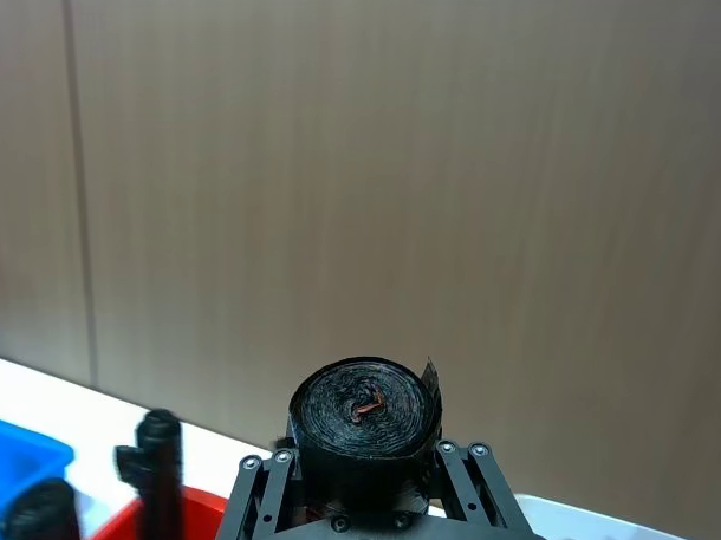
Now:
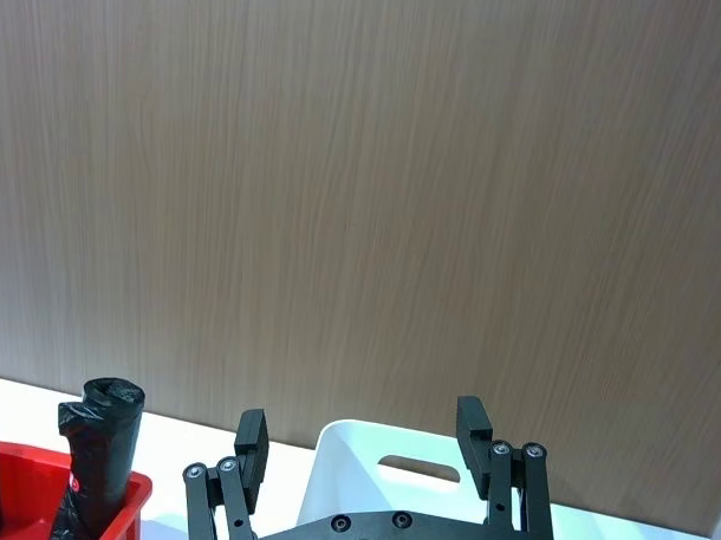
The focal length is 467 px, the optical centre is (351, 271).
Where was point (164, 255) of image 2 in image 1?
[326, 309]
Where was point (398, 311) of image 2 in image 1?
[576, 376]
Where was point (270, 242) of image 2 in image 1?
[434, 299]
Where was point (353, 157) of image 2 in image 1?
[529, 213]
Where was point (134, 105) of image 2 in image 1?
[305, 167]
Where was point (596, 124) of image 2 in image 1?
out of view
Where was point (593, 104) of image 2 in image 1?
out of view
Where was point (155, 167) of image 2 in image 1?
[322, 224]
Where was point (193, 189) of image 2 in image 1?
[358, 246]
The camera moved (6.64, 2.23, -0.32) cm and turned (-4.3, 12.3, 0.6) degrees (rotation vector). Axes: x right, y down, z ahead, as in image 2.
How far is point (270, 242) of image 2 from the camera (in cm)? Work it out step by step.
Match in image 1: (434, 299)
Lens distortion: small
Without the rotation = (434, 299) rotated by (4.3, -12.3, -0.6) degrees = (333, 263)
Parallax in x = 333 - 270 = 63 px
Pixels from centre = 333 - 351 = -18 px
Depth = (focal length * move right - pixels from centre * move ahead) / parallax = (467 * 6.64 - (-18) * (-0.32)) / 63 = (3100.88 - 5.76) / 63 = 3095.12 / 63 = 49.1 cm
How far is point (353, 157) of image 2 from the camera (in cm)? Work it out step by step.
Match in image 1: (529, 213)
Lens distortion: small
Without the rotation = (529, 213) rotated by (4.3, -12.3, -0.6) degrees = (422, 180)
Parallax in x = 422 - 353 = 69 px
Pixels from centre = 422 - 351 = 71 px
Depth = (focal length * move right - pixels from centre * move ahead) / parallax = (467 * 6.64 - 71 * (-0.32)) / 69 = (3100.88 - (-22.72)) / 69 = 3123.6 / 69 = 45.3 cm
